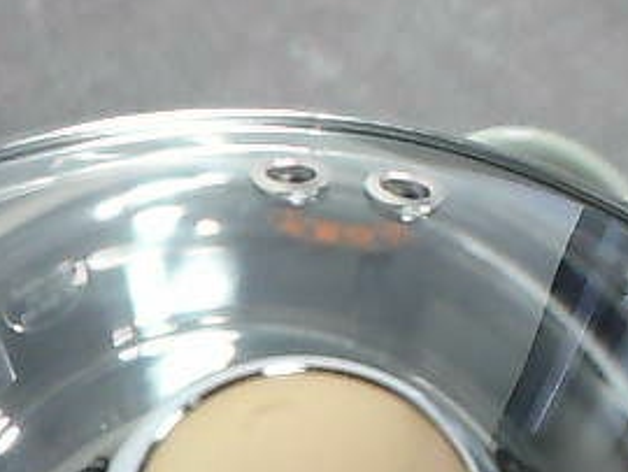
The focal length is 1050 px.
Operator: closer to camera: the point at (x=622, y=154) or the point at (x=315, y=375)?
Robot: The point at (x=315, y=375).
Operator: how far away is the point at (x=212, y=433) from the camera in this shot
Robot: 4 in.
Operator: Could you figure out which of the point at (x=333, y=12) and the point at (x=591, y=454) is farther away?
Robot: The point at (x=333, y=12).
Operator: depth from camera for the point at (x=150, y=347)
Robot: 8 in.
